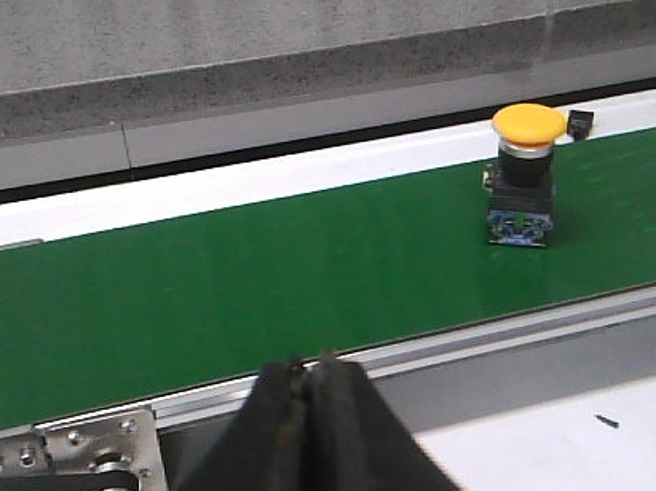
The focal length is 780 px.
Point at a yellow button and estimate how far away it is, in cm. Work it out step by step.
Location: (525, 125)
Opposite edges: (493, 125), (565, 125)
Size in pixels = 565 − 493 = 72 px
True size ≈ 3.8 cm
Distance = focal length × true size / size in pixels = 780 × 3.8 / 72 = 41.2 cm
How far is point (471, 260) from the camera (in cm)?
43.9
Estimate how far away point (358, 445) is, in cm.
8.9
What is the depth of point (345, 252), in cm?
45.3
